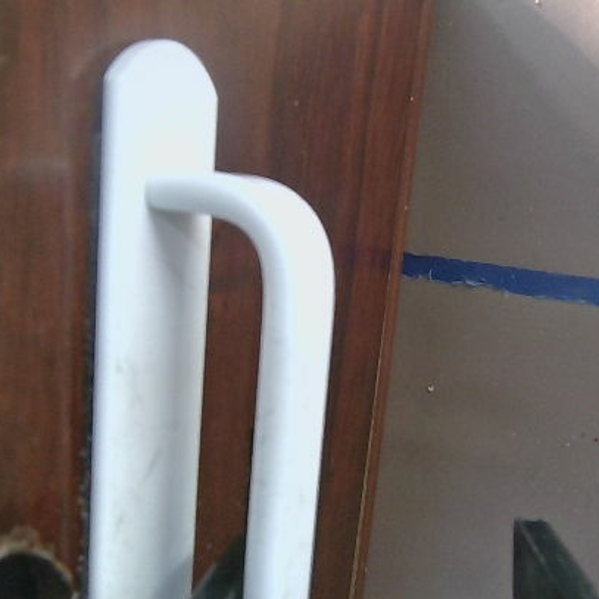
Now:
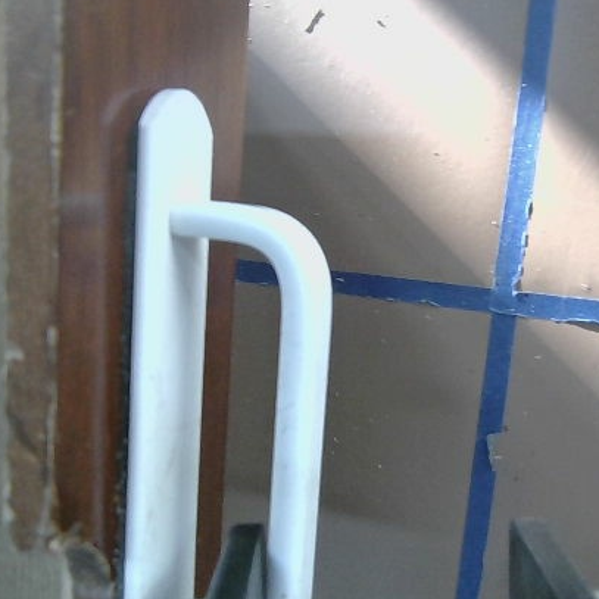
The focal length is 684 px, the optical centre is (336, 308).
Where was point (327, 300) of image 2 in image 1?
moved
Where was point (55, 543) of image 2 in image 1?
moved
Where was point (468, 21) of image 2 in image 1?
out of view
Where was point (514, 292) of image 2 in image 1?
out of view
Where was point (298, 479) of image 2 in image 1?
moved
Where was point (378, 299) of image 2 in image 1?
out of view
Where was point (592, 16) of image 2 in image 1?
out of view
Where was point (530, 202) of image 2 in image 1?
out of view
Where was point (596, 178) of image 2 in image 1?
out of view
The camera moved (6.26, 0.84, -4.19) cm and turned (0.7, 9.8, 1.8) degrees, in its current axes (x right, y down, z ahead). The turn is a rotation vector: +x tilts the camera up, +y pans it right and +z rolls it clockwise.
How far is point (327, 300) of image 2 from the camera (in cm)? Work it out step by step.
In image 1: it moved, so can't triangulate
Estimated depth ≈ 13.1 cm
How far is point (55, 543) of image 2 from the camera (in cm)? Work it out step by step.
In image 1: it moved, so can't triangulate
Estimated depth ≈ 12.2 cm
